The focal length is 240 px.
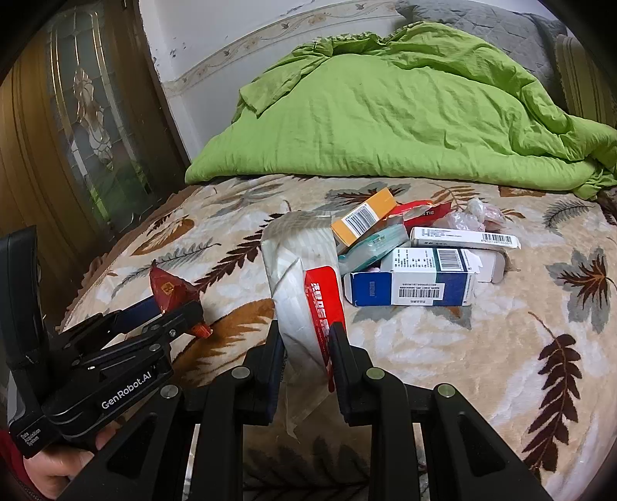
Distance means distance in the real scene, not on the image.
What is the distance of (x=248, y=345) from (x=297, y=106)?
0.558 m

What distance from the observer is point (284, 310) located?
0.105 meters

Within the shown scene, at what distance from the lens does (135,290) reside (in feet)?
1.051

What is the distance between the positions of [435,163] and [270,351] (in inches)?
17.30

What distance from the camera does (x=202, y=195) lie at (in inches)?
24.27

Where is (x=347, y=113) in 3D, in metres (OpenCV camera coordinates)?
(0.099, -0.351, 0.455)

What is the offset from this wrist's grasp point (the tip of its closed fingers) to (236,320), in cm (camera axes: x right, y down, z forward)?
(-7.0, 1.8, 10.0)

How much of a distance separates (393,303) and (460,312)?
0.209ft

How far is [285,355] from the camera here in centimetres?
10.7

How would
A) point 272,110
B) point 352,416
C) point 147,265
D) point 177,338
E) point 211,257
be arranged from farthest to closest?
1. point 272,110
2. point 147,265
3. point 211,257
4. point 177,338
5. point 352,416

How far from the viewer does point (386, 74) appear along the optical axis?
445 mm

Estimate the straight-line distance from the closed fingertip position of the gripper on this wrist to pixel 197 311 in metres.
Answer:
0.092

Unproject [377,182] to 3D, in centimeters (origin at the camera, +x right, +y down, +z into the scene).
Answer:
(14.1, -16.2, 42.1)

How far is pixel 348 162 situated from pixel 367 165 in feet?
0.133

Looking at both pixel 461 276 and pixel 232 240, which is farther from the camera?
pixel 232 240

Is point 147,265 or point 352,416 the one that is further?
point 147,265

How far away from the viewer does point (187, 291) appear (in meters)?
0.171

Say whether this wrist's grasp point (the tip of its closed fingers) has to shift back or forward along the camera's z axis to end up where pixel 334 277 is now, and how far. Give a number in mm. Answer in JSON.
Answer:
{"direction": "back", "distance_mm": 18}

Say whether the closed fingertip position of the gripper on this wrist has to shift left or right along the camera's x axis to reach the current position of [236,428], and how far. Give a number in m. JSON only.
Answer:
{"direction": "left", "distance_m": 0.021}

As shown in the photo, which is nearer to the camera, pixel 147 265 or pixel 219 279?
pixel 219 279

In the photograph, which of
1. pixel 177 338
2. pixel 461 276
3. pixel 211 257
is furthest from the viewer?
pixel 211 257

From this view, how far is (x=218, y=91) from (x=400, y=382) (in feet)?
4.049

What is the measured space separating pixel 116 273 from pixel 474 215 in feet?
2.032

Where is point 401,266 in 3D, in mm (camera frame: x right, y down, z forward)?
(84, 0, 193)

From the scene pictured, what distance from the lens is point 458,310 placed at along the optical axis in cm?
17.6

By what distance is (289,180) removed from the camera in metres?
0.519

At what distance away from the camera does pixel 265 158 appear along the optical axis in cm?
53.4
